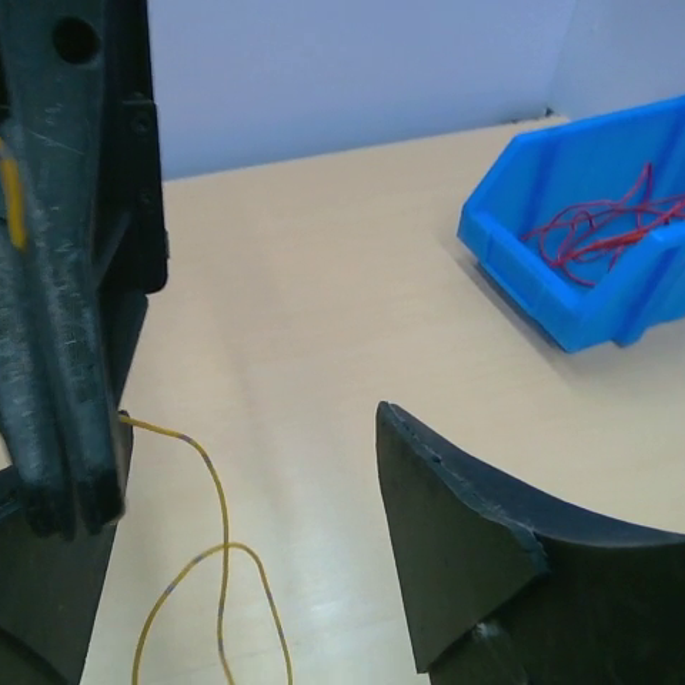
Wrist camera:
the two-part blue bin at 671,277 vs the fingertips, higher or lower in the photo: Higher.
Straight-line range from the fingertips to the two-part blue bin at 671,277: 36.7 cm.
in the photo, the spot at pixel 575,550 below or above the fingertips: Below.
